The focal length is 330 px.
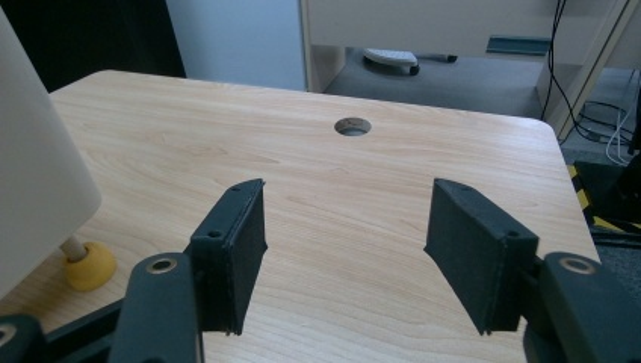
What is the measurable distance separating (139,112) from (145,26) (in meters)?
1.138

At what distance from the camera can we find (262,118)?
47.0 cm

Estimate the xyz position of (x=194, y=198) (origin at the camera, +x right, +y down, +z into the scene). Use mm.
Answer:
(-133, 19, 346)

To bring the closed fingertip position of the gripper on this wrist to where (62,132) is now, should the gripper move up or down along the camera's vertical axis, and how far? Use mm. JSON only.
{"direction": "up", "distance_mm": 37}

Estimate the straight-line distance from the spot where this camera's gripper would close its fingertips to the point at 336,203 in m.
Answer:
0.219

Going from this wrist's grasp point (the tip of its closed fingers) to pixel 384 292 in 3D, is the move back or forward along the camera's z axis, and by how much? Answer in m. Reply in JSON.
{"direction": "forward", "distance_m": 0.141}

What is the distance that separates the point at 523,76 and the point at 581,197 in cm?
100.7

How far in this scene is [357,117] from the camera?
0.460 meters

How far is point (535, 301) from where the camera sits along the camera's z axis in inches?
2.55

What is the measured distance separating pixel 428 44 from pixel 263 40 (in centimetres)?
76.0

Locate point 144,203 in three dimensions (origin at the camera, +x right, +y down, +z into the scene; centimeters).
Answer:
(-18.5, 2.3, 34.5)

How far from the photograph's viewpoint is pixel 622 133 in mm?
1356

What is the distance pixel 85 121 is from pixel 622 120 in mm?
1945

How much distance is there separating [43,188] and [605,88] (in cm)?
224.9

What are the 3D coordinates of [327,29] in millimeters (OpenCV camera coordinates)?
(33, -681, 1471)

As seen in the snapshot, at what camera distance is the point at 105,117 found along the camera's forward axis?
0.500 metres

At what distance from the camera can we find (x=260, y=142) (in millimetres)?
422

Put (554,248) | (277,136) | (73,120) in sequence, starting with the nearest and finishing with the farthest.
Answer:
(554,248) → (277,136) → (73,120)

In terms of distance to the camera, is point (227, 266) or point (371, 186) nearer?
point (227, 266)

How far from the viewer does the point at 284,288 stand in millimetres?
261

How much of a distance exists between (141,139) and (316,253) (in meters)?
0.311

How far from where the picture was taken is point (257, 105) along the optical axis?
0.504 m

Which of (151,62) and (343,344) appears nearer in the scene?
(343,344)

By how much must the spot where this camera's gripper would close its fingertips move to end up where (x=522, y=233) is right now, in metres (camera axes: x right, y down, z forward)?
(0.034, 0.005, -0.043)

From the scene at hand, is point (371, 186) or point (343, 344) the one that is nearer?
point (343, 344)

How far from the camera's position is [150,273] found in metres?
0.063

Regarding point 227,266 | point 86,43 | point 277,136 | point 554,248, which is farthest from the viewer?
point 86,43
